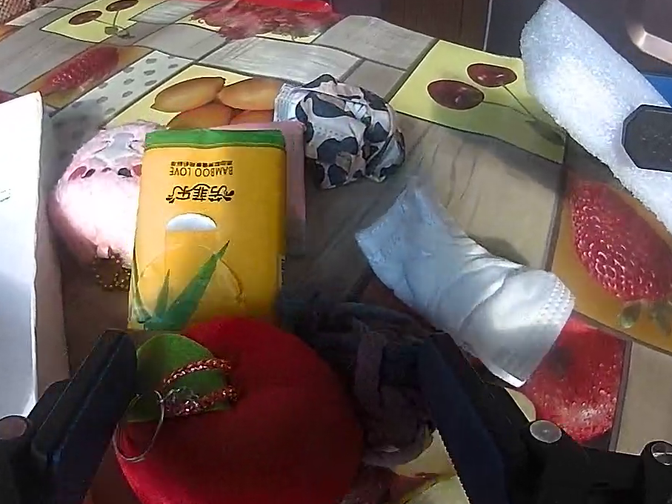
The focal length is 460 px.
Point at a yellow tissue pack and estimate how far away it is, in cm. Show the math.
Position in the image: (209, 241)
Edges: (136, 228), (285, 231)
Apparent size = √((285 - 136)² + (231 - 228)²) = 149 px
Physical size ≈ 5.1 cm
Distance = focal length × physical size / apparent size = 460 × 5.1 / 149 = 15.7 cm
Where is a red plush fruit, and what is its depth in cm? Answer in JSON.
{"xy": [246, 479], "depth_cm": 9.3}
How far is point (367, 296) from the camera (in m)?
0.18
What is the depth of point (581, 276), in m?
0.18
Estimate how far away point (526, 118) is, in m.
0.26
